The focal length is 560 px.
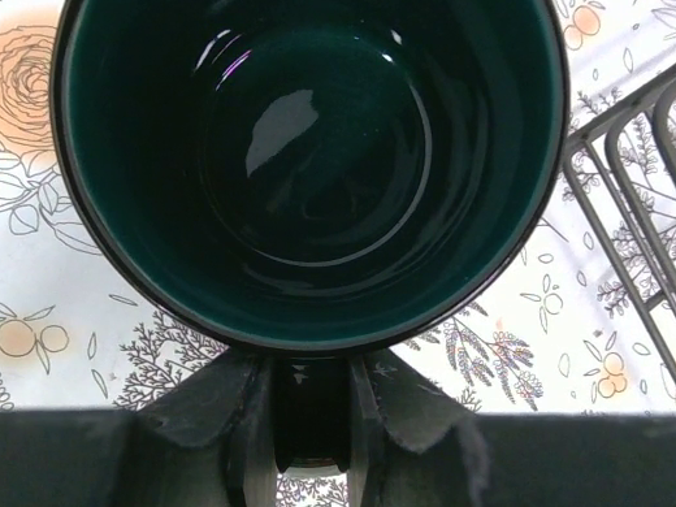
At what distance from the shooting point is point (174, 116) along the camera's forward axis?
0.128m

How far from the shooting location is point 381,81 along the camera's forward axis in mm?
138

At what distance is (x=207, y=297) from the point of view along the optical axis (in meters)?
0.111

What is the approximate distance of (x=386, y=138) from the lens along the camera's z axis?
0.140m

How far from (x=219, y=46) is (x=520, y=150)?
72 mm

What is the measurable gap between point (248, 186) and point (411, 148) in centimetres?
4.2

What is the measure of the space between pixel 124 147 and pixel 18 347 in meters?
0.091

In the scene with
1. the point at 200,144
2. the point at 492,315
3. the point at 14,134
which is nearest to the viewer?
the point at 200,144

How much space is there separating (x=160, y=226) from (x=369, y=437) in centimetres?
6.9

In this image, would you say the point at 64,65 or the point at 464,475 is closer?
the point at 464,475

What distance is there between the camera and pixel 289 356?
0.102m

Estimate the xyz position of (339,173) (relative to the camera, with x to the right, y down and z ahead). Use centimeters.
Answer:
(0.0, -2.0, 14.2)

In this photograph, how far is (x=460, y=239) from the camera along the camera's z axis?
12.2 cm

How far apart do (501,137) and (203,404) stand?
81mm

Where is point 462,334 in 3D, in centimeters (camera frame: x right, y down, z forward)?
(4.6, 3.0, 20.7)

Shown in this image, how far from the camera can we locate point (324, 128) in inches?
5.55

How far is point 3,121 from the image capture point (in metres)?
0.167

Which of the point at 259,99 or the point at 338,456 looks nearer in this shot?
the point at 338,456

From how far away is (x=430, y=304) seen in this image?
4.14 inches

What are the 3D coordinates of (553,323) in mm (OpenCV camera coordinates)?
(83, 27, 218)

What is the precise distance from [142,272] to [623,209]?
0.642ft

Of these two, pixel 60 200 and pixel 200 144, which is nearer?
pixel 200 144

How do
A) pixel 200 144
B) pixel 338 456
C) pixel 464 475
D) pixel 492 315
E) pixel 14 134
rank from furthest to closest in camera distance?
pixel 492 315 > pixel 14 134 > pixel 200 144 > pixel 338 456 > pixel 464 475
